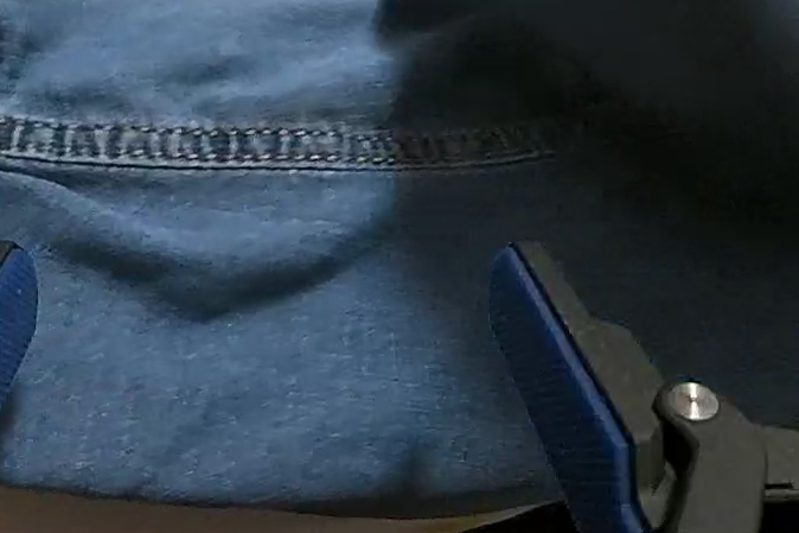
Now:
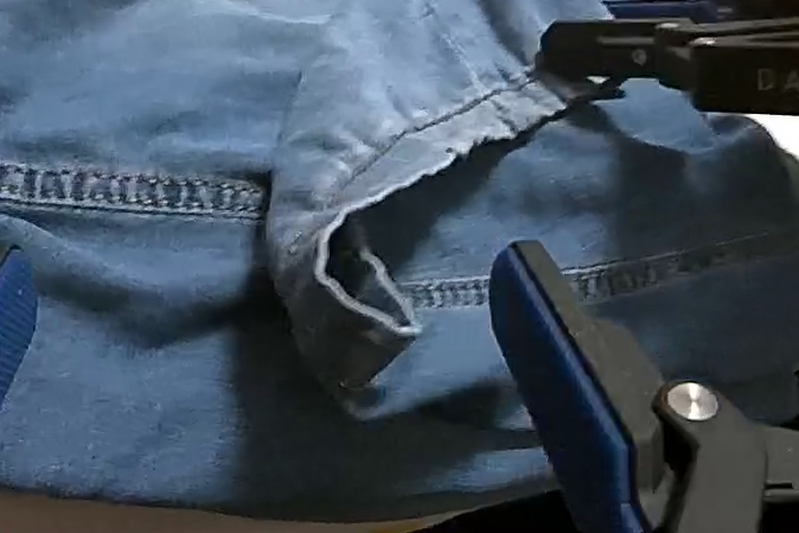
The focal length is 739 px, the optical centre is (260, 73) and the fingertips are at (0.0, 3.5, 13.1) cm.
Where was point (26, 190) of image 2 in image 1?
[55, 147]
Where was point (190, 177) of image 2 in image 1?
[240, 126]
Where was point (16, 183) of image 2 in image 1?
[43, 140]
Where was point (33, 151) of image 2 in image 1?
[64, 103]
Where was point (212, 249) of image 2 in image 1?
[267, 208]
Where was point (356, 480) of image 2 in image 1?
[417, 473]
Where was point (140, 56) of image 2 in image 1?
out of view
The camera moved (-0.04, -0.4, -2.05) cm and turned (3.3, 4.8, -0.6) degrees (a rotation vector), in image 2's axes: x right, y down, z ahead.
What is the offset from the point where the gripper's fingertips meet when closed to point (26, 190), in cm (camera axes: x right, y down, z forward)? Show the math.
In image 1: (55, 147)
Lens distortion: too large to triangulate
Depth by eye ≈ 16.3 cm
Right of the camera ≈ -5.4 cm
Down from the camera ≈ 2.7 cm
From the fingertips = (right, down, depth) − fingertips = (-5.4, 2.7, 16.3) − (0.0, 3.5, 13.1) = (-5.4, -0.8, 3.2) cm
Is that point where the fingertips would close? no
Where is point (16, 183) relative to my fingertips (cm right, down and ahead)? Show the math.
In image 1: (43, 140)
Lens distortion: too large to triangulate
Depth by eye ≈ 16.3 cm
Right of the camera ≈ -5.7 cm
Down from the camera ≈ 2.5 cm
From the fingertips = (right, down, depth) − fingertips = (-5.7, 2.5, 16.3) − (0.0, 3.5, 13.1) = (-5.7, -1.0, 3.2) cm
Is that point where the fingertips would close? no
